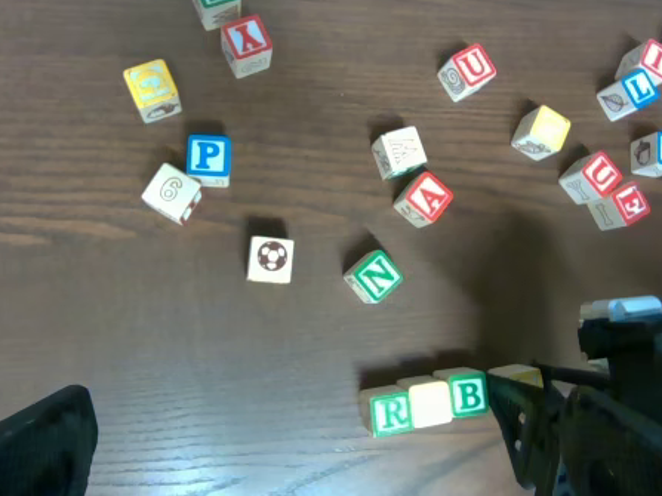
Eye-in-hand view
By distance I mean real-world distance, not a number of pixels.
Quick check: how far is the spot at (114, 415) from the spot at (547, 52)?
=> 47.4 cm
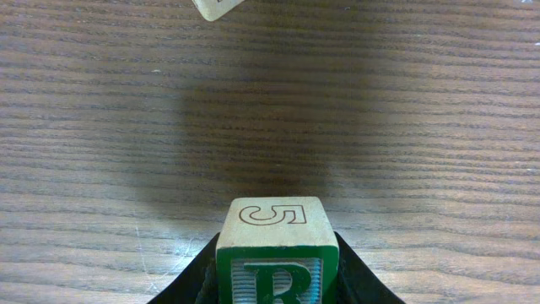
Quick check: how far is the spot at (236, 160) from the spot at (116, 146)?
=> 4.7 cm
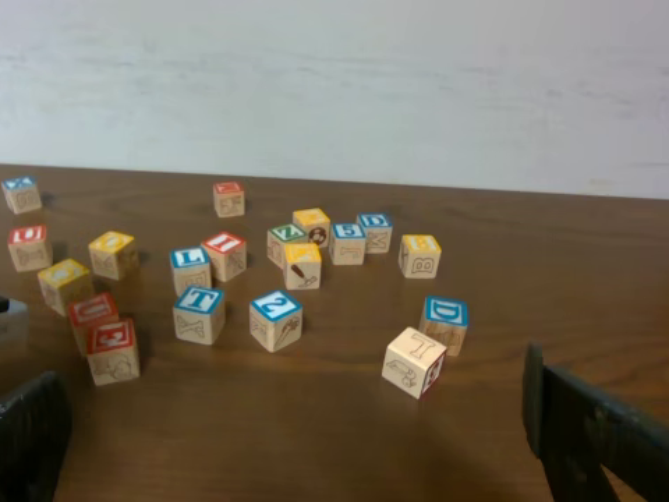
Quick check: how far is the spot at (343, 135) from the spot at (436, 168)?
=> 13.5 cm
